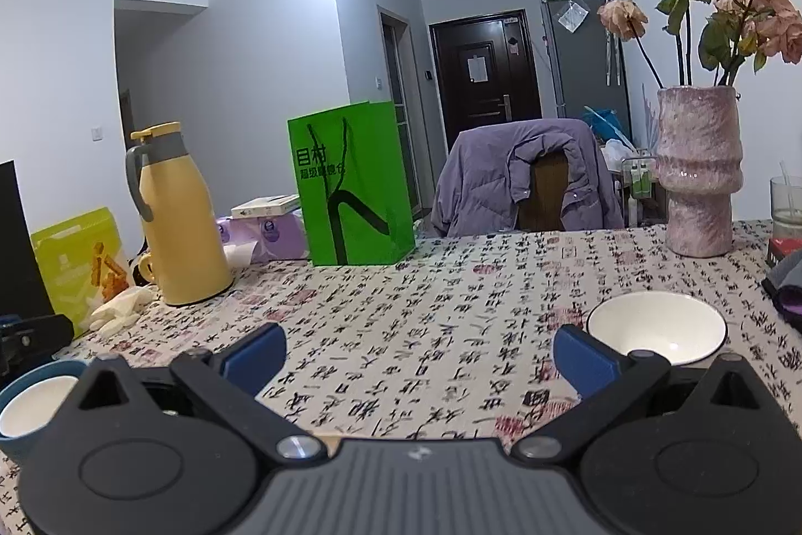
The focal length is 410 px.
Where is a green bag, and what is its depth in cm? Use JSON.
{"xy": [344, 152], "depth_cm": 67.3}
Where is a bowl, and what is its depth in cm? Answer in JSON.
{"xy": [682, 328], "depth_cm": 29.4}
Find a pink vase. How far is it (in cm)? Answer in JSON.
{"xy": [700, 147], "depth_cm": 45.2}
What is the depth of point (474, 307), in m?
0.498
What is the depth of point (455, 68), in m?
4.771
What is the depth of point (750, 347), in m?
0.287
